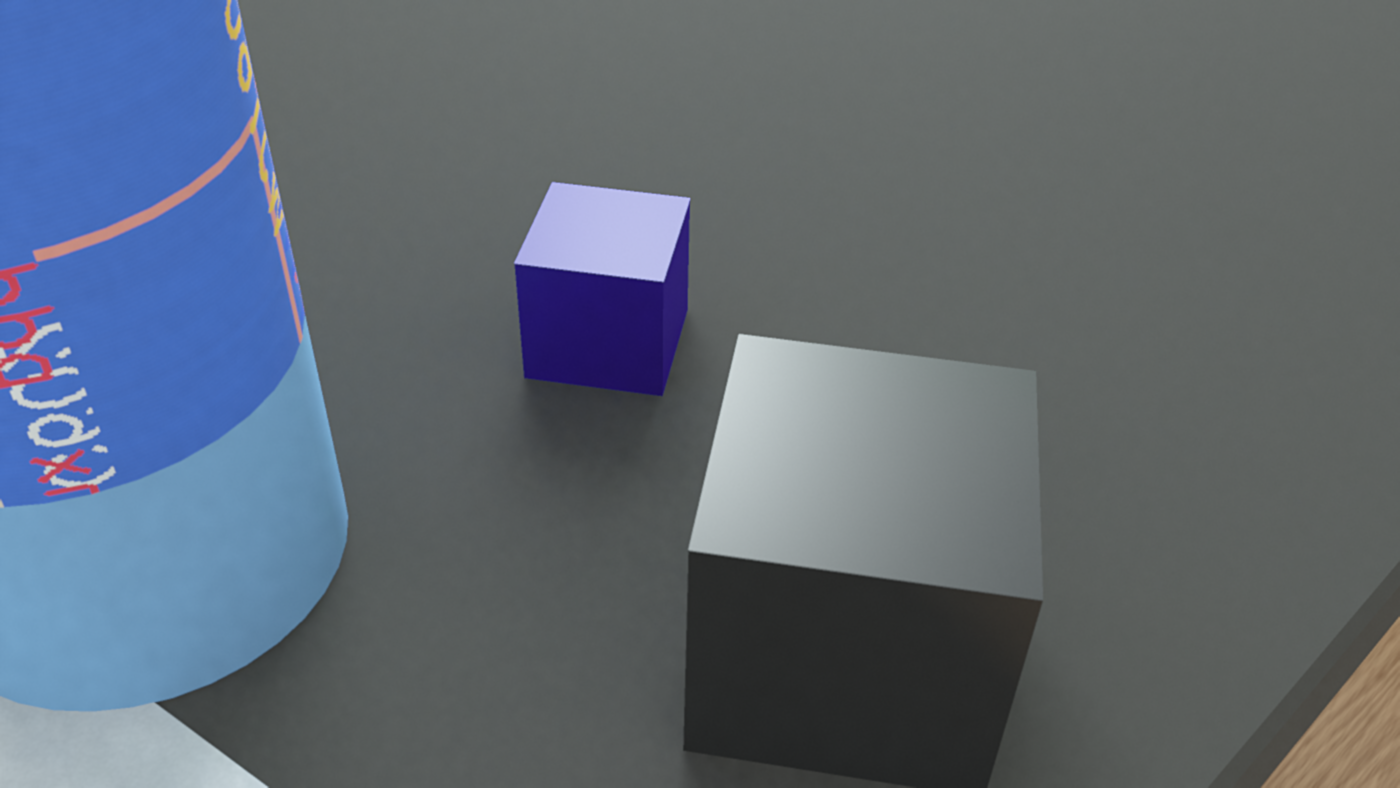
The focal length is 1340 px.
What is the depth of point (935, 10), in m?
0.350
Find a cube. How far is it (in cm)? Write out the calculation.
Pixel: (864, 564)
Endpoints: (690, 543), (1042, 587)
Span in the image = sqrt((1042 - 690)^2 + (587 - 543)^2) = 355 px
True span ≈ 4.0 cm
Distance from the camera = focal length * true span / span in the image = 1340 * 4.0 / 355 = 15.1 cm
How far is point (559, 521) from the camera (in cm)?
21.1
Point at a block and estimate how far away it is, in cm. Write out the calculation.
Pixel: (604, 288)
Endpoints: (589, 386), (612, 189)
Span in the image = sqrt((612 - 589)^2 + (386 - 189)^2) = 198 px
True span ≈ 3.5 cm
Distance from the camera = focal length * true span / span in the image = 1340 * 3.5 / 198 = 23.7 cm
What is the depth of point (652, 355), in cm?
22.8
